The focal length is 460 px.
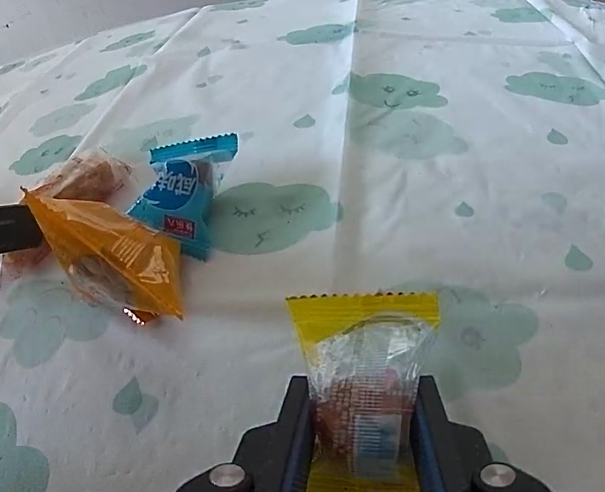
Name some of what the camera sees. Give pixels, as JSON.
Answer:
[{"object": "yellow-edged clear snack packet", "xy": [365, 386]}]

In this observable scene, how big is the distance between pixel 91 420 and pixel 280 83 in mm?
224

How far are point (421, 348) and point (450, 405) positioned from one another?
2.6 centimetres

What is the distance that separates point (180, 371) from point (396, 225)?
98 mm

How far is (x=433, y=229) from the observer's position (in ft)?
0.564

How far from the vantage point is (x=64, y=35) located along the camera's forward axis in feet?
3.789

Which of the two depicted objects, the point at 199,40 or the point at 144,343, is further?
the point at 199,40

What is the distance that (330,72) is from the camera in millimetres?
282

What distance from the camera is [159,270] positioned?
0.481 ft

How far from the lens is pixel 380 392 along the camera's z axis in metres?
0.104

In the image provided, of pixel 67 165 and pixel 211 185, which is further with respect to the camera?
pixel 67 165

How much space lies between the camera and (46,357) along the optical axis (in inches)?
6.26

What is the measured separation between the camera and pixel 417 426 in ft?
0.312

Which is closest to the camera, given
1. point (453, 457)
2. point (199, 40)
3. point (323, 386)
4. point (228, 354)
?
point (453, 457)

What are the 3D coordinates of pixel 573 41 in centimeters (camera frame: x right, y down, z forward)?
(20.9, -16.8, 28.8)

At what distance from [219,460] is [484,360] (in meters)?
0.087

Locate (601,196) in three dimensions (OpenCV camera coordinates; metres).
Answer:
(0.132, -0.024, 0.171)

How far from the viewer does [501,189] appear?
183 mm
